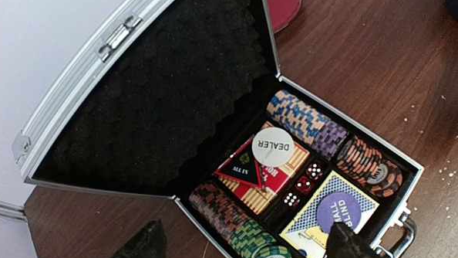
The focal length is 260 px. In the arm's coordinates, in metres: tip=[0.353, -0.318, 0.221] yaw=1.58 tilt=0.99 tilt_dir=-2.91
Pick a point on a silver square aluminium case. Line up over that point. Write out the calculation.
Silver square aluminium case: at (138, 11)
Spot straight below the gripper: (300, 237)
Error right in the image ≈ -0.048 m
Error up in the image ≈ 0.105 m
Image right, in the arm's axes = (cos(yaw), sin(yaw)) = (cos(1.58), sin(1.58)) = (-0.009, 1.000)
Image up, in the arm's axes = (-sin(yaw), cos(yaw)) = (-1.000, -0.009)
Move = error right × image right + error up × image up = -0.048 × (-0.009, 1.000) + 0.105 × (-1.000, -0.009) = (-0.105, -0.049) m
New position = tip + move = (0.353, -0.318) + (-0.105, -0.049) = (0.248, -0.367) m
Length of the move = √((-0.105)² + (-0.049)²) = 0.116 m
Lined up already (within 0.02 m)? 0.116 ≥ 0.02, so no
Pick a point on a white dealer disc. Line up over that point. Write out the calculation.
White dealer disc: at (273, 147)
Spot straight below the gripper: (300, 237)
Error right in the image ≈ -0.023 m
Error up in the image ≈ 0.100 m
Image right, in the arm's axes = (cos(yaw), sin(yaw)) = (cos(1.58), sin(1.58)) = (-0.009, 1.000)
Image up, in the arm's axes = (-sin(yaw), cos(yaw)) = (-1.000, -0.009)
Move = error right × image right + error up × image up = -0.023 × (-0.009, 1.000) + 0.100 × (-1.000, -0.009) = (-0.100, -0.024) m
New position = tip + move = (0.353, -0.318) + (-0.100, -0.024) = (0.253, -0.342) m
Length of the move = √((-0.100)² + (-0.024)²) = 0.103 m
Lined up already (within 0.02 m)? 0.103 ≥ 0.02, so no
